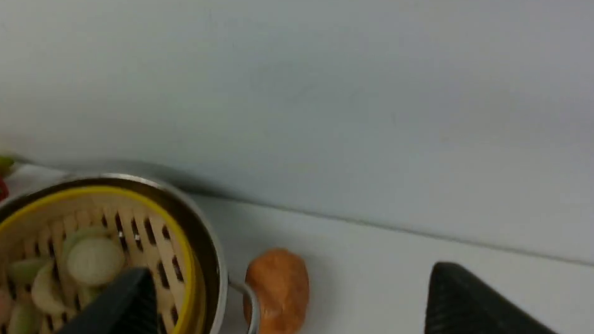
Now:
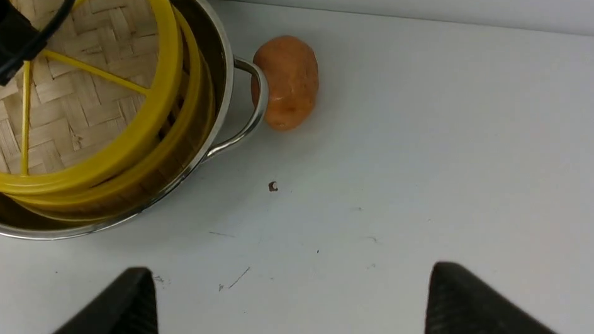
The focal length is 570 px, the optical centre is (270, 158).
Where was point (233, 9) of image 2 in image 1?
[227, 210]
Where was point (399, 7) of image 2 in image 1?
[386, 217]
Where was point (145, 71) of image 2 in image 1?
hidden
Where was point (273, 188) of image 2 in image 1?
out of view
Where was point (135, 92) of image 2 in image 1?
hidden
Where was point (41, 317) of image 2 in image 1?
out of view
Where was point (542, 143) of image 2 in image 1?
out of view
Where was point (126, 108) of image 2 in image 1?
out of view
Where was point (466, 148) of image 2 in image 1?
out of view
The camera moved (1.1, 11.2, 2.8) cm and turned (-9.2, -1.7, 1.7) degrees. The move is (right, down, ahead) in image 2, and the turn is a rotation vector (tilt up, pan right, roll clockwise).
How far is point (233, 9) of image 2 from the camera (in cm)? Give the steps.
Match in image 1: (227, 210)
Lens distortion: small
With the camera's turn undone = (227, 210) rotated by (9.2, 1.7, -1.7) degrees = (244, 119)
Disparity in y = 119 − 9 = 110 px
Pixels from centre = 119 − 158 = -39 px
Depth = (focal length × move down − pixels from centre × move ahead) ÷ disparity = (570 × 11.2 − (-39) × 2.8) ÷ 110 = (6384 − (-109.2)) ÷ 110 = 6493.2 ÷ 110 = 59.0 cm
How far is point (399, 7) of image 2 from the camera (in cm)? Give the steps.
Match in image 1: (386, 217)
Lens distortion: small
With the camera's turn undone = (386, 217) rotated by (9.2, 1.7, -1.7) degrees = (404, 122)
Disparity in y = 122 − 7 = 115 px
Pixels from centre = 122 − 158 = -36 px
Depth = (focal length × move down − pixels from centre × move ahead) ÷ disparity = (570 × 11.2 − (-36) × 2.8) ÷ 115 = (6384 − (-100.8)) ÷ 115 = 6484.8 ÷ 115 = 56.4 cm
